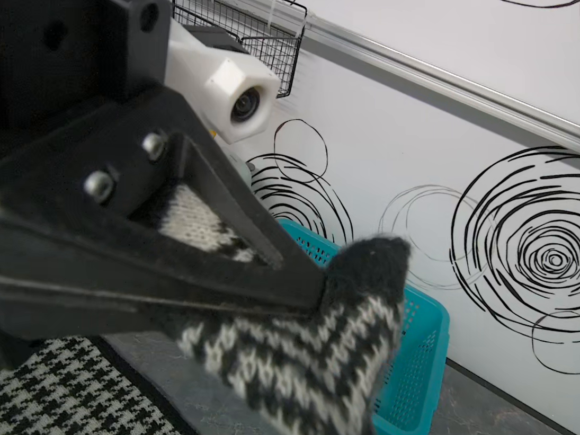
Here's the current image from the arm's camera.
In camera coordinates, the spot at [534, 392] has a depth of 24in.
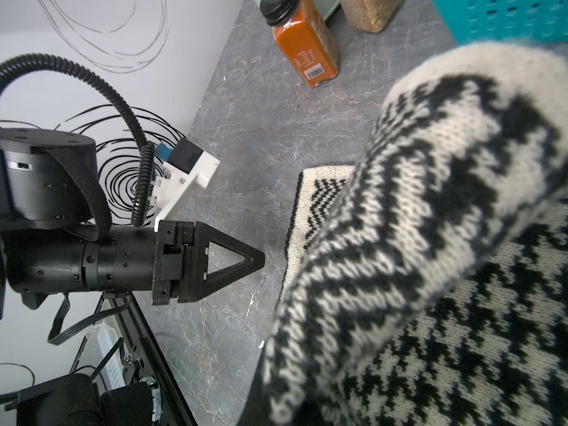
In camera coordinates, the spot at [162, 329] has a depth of 16in.
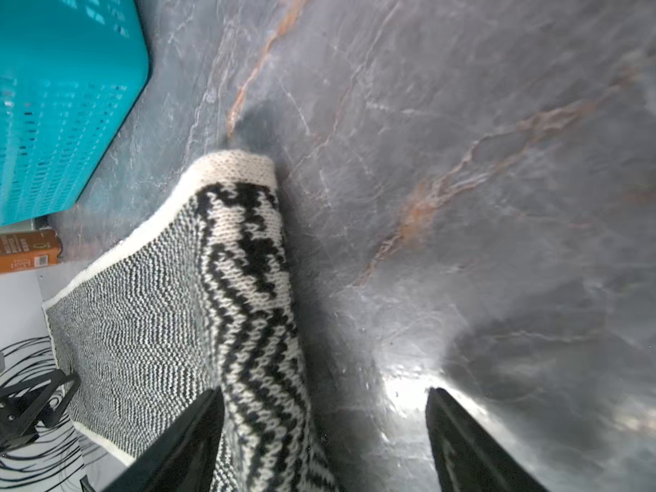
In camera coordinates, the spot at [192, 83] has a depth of 7in.
